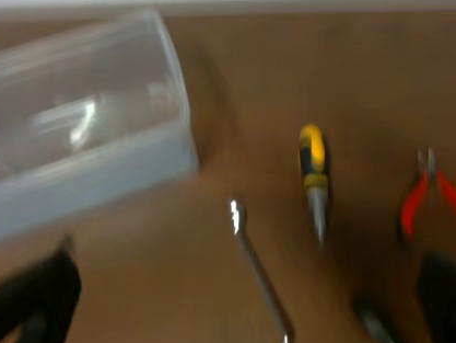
Length of the yellow-and-black screwdriver @ (312, 145)?
=> about 11.9 cm
What's the straight distance from the yellow-and-black screwdriver @ (312, 145) over to the metal wrench @ (237, 210)?
=> about 10.3 cm
Can I get the width of the yellow-and-black screwdriver @ (312, 145)?
=> about 2.6 cm
Range to the yellow-and-black screwdriver @ (312, 145)?
=> about 36.9 cm
Report the depth value at the container @ (47, 126).
=> about 47.4 cm
